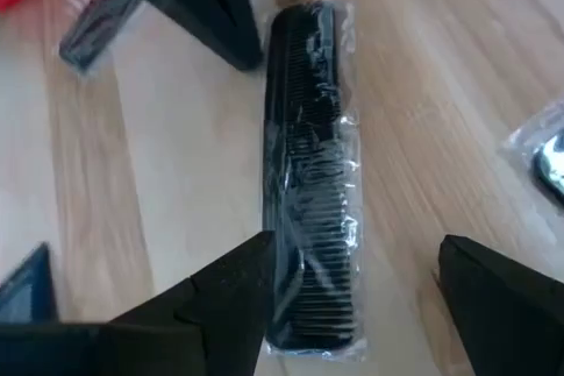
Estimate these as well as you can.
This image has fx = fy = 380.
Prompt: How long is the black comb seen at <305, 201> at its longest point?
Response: 0.125 m.

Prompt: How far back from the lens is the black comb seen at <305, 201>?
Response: 0.128 m.

